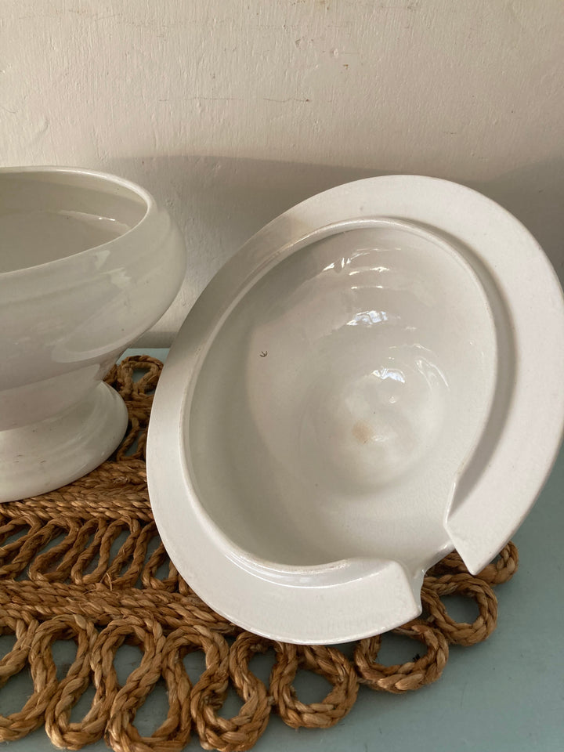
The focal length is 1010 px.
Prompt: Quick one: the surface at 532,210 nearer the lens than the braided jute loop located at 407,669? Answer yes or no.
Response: no

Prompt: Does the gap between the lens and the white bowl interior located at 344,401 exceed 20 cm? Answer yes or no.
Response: yes

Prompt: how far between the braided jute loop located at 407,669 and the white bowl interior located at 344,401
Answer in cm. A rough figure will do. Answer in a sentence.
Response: Taking depth into account, the braided jute loop located at 407,669 and the white bowl interior located at 344,401 are 16 cm apart.

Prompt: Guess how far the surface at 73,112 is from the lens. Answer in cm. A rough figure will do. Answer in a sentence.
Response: The distance between the lens and the surface at 73,112 is 62 cm.

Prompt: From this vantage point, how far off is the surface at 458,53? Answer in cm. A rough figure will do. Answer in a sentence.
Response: The estimated depth of the surface at 458,53 from the camera is 58 cm.

